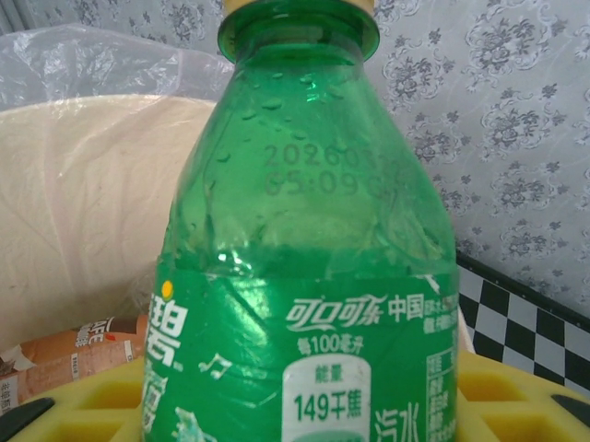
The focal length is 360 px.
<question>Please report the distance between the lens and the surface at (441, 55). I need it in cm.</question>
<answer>35.0 cm</answer>
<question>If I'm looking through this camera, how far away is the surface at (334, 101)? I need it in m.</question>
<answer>0.067 m</answer>
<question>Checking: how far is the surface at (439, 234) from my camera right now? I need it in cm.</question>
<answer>6.4 cm</answer>
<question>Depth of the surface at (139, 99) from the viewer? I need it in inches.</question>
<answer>7.0 in</answer>
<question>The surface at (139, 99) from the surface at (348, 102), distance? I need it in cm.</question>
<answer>14.6 cm</answer>
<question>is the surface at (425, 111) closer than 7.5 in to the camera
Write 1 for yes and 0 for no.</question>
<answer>0</answer>
